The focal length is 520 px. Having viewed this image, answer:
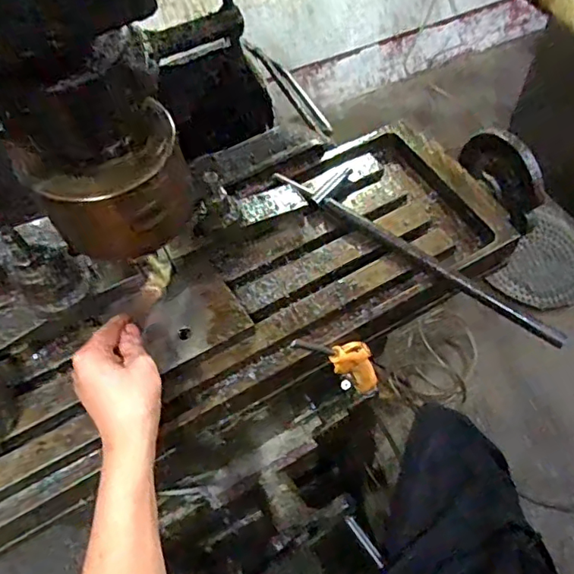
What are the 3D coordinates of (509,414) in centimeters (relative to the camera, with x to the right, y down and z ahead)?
(66.8, 38.5, 147.6)

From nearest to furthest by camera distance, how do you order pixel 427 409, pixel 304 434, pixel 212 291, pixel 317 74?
pixel 212 291
pixel 304 434
pixel 427 409
pixel 317 74

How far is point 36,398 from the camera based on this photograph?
1.760 feet

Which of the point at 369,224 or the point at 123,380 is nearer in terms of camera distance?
the point at 123,380

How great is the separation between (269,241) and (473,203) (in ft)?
0.857

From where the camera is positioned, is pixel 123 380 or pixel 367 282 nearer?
pixel 123 380

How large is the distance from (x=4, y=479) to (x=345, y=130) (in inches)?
79.26

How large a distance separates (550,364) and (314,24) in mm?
1349

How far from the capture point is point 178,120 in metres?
0.735

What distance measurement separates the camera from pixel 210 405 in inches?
20.44

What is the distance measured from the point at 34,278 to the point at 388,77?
1968 millimetres

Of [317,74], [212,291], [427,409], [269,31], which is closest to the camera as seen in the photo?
[212,291]

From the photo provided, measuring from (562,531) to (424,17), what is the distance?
5.925ft

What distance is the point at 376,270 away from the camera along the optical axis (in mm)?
602

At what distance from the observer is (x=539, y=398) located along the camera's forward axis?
4.801 feet

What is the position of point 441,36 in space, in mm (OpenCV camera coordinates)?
(607, -952, 2127)

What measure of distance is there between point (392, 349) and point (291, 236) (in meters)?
0.936

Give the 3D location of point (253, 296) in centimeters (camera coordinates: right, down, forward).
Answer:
(-3.4, 1.4, 58.3)

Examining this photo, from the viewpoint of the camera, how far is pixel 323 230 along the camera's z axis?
63.5 cm

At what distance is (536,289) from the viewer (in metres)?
1.620

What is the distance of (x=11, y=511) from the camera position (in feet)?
1.573

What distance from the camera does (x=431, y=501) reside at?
59.8 cm

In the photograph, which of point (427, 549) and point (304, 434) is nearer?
point (427, 549)
